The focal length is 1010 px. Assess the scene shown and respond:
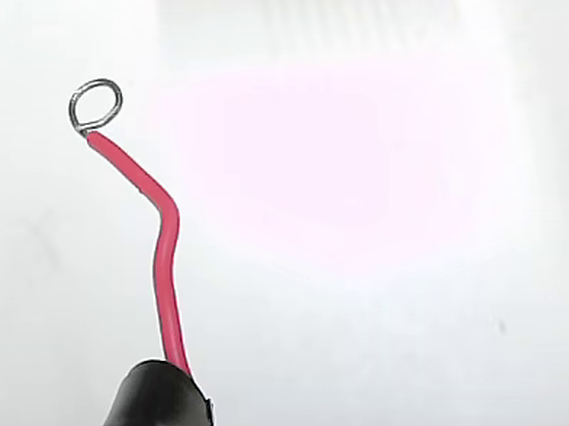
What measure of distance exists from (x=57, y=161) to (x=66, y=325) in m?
0.048

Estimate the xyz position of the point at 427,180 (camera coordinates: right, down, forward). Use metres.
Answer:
(0.039, -0.009, 0.276)

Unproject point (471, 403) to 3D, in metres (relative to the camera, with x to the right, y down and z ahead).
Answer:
(0.048, 0.049, 0.249)

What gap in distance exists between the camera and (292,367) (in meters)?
0.251

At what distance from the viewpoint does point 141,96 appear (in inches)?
11.15

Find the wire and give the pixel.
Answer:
[166, 260]

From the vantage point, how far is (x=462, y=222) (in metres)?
0.271

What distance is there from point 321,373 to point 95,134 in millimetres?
92

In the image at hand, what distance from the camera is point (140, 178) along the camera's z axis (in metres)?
0.271

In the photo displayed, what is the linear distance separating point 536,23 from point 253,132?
0.322ft

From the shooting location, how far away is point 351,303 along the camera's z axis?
25.9cm

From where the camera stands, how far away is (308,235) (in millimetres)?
267

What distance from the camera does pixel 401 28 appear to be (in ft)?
0.978

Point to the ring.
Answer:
(95, 106)

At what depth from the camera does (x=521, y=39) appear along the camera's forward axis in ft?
0.982

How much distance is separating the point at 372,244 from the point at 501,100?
0.203 feet
